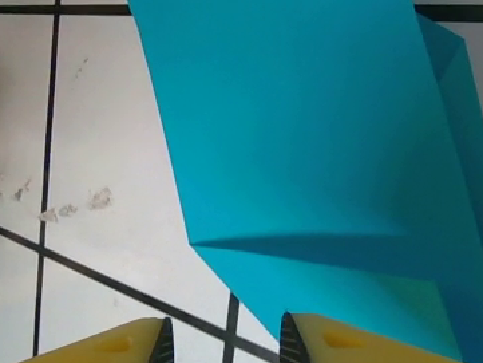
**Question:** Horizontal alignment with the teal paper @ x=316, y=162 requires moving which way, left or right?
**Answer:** right

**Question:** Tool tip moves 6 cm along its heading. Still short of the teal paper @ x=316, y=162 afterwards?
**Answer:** no

